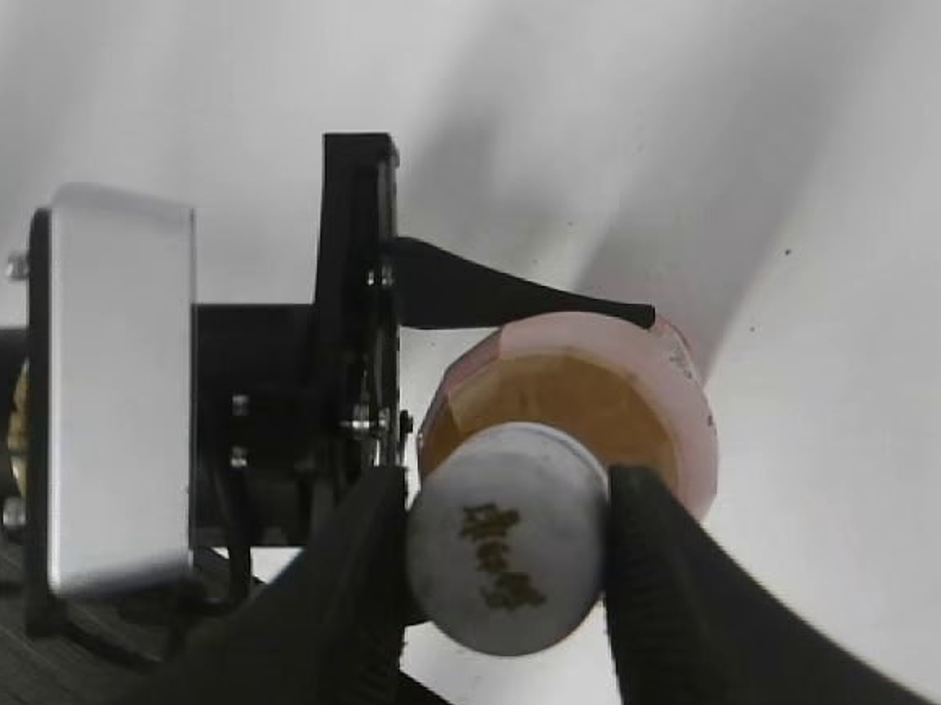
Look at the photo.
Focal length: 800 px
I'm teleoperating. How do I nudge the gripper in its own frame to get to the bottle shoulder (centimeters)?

2.5cm right, 0.5cm up, 3.1cm forward

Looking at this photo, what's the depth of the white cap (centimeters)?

10.5cm

